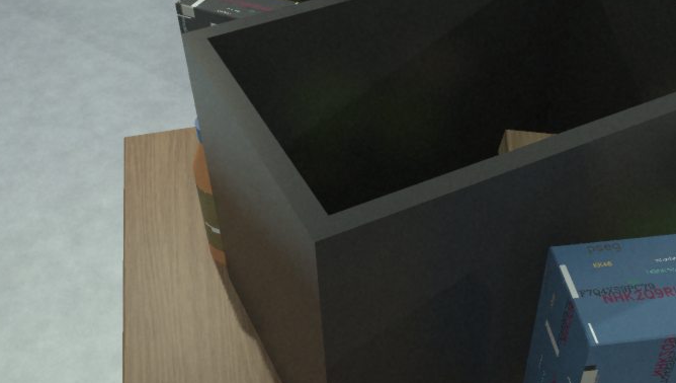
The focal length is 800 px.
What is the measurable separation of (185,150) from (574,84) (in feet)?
1.18

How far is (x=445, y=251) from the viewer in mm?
396

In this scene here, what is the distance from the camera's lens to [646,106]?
412 millimetres

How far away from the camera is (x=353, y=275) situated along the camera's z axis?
37.5 centimetres

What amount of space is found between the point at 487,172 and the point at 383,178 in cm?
24.8

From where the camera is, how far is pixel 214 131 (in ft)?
1.60

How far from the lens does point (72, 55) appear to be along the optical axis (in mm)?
2577

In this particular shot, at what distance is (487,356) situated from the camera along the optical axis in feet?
1.57

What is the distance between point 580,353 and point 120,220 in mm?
1741

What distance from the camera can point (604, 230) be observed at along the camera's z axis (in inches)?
17.70

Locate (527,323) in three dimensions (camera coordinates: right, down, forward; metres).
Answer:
(0.114, 0.079, 0.475)

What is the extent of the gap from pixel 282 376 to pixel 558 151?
0.846 ft

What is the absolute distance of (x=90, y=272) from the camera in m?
1.86

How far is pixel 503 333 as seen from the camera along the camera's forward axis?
1.541 feet

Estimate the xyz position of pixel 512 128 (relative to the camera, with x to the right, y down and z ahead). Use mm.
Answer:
(144, -52, 655)

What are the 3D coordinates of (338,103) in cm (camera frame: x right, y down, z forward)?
(0.0, -6.1, 55.8)
